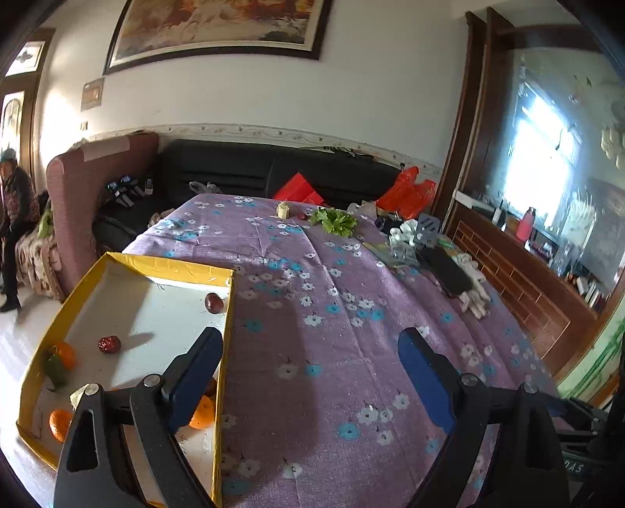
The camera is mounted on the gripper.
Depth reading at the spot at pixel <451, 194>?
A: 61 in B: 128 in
A
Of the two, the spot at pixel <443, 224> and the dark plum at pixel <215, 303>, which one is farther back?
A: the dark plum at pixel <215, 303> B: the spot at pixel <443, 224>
B
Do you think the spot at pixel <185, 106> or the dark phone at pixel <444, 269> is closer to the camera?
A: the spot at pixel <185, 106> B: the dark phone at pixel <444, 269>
B
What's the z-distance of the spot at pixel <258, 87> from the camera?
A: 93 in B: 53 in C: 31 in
B
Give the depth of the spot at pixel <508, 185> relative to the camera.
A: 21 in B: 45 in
B
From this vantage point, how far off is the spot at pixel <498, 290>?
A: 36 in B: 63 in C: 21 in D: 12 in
A
